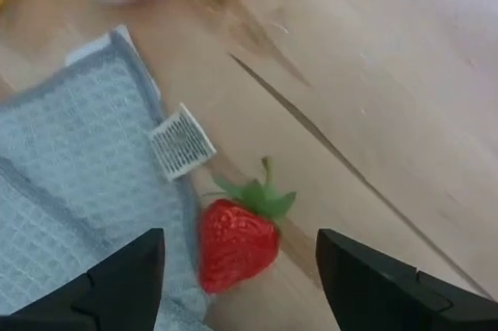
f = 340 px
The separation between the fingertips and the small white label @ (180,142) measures 2.2 inches.
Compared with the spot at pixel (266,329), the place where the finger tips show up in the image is higher.
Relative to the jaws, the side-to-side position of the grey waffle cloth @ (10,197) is 4.2 inches left.
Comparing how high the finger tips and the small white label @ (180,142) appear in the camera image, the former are lower.
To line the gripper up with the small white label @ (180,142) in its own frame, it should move 1.0 inches left and 0.9 inches up.
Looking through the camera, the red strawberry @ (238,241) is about 4.6 inches away.
